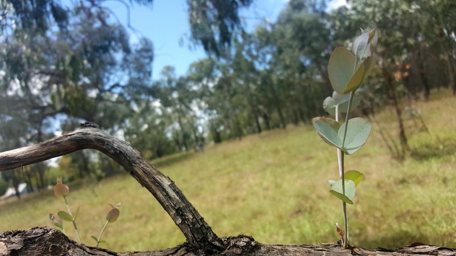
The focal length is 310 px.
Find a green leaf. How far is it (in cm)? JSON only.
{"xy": [340, 69], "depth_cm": 21.1}
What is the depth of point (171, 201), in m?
0.269
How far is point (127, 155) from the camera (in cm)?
29.3
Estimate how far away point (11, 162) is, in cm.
28.1
